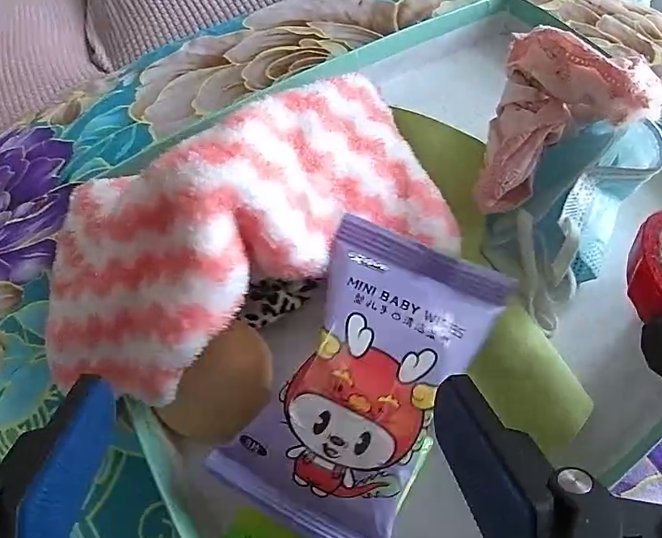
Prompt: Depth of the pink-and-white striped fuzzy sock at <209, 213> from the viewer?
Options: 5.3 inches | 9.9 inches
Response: 5.3 inches

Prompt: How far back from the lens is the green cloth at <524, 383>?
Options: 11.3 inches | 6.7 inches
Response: 6.7 inches

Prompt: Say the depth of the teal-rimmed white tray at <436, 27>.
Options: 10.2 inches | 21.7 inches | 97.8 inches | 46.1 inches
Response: 10.2 inches

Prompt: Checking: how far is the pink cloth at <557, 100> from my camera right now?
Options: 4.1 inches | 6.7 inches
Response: 6.7 inches

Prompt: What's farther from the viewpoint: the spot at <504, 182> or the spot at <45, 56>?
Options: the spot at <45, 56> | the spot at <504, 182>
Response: the spot at <45, 56>

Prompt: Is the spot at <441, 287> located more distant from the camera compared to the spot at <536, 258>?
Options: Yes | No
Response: No

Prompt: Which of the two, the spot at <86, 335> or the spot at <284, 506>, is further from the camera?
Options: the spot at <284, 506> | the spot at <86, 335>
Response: the spot at <86, 335>

